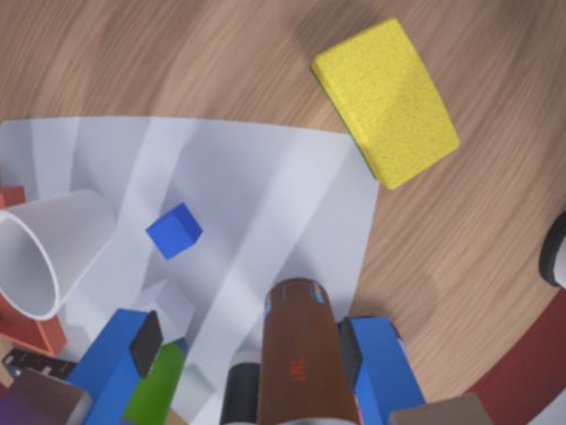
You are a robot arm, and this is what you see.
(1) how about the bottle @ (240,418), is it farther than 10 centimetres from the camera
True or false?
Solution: True
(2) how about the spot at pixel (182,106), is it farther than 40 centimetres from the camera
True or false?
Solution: False
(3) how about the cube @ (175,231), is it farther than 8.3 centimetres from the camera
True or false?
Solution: True
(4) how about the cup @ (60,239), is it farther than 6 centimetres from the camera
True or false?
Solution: True
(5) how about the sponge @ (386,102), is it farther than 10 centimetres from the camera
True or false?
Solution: True
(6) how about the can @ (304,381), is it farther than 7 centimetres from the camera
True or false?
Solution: True
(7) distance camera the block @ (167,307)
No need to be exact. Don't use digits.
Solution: Twenty centimetres
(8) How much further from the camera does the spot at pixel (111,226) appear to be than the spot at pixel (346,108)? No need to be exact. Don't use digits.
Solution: Four centimetres
